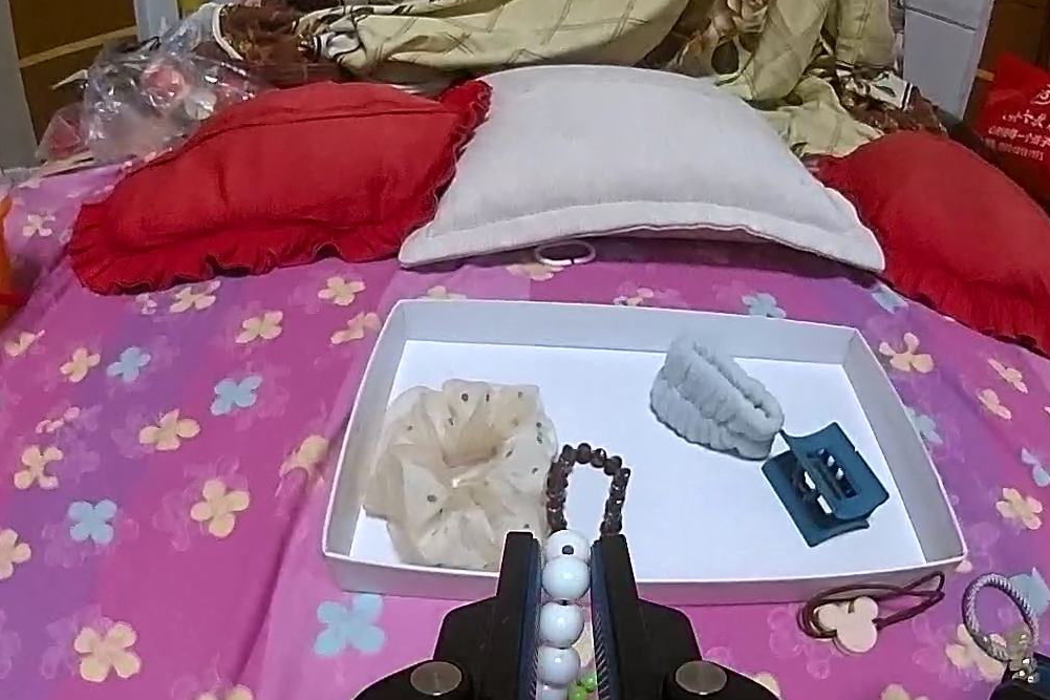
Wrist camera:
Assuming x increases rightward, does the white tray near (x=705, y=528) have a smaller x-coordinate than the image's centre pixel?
no
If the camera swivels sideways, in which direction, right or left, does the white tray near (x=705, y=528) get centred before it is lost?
right
